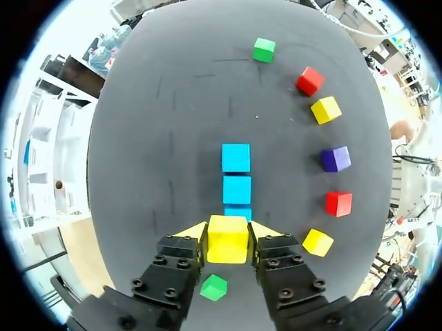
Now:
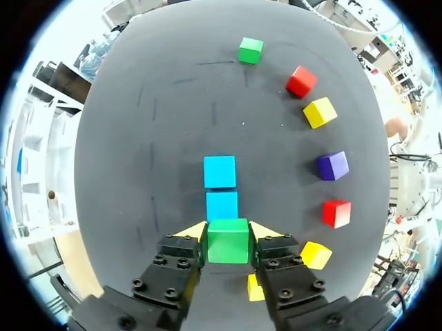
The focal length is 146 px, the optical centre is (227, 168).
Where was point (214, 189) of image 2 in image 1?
[231, 174]
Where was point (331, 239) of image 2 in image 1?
[333, 228]
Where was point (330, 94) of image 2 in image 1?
[336, 93]
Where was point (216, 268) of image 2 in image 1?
hidden
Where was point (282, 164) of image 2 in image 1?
[290, 155]
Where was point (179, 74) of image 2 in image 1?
[196, 69]
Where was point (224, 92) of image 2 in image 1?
[239, 87]
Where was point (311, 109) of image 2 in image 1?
[318, 106]
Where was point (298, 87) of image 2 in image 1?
[307, 86]
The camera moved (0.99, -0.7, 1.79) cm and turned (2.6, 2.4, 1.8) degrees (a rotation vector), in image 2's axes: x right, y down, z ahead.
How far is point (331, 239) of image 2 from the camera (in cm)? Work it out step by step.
Same point in image 1: (333, 228)
Lens distortion: too large to triangulate
Depth by eye ≈ 16.1 cm
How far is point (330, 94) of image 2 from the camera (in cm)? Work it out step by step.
Same point in image 1: (336, 93)
Lens distortion: too large to triangulate
Depth by eye ≈ 17.5 cm
